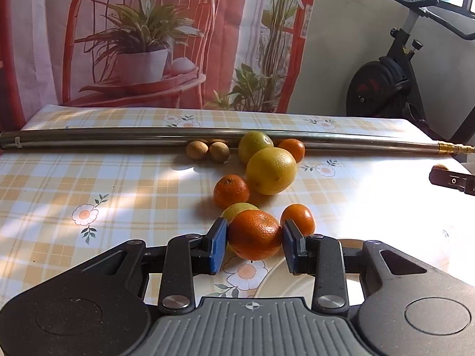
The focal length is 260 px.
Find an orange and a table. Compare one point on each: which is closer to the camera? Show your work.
Orange: at (255, 233), depth ≈ 13.4 cm
Table: at (47, 191), depth ≈ 24.4 cm
Depths: 13.4 < 24.4
Answer: orange
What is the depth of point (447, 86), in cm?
104.2
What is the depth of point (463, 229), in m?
0.30
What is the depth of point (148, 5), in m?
0.50
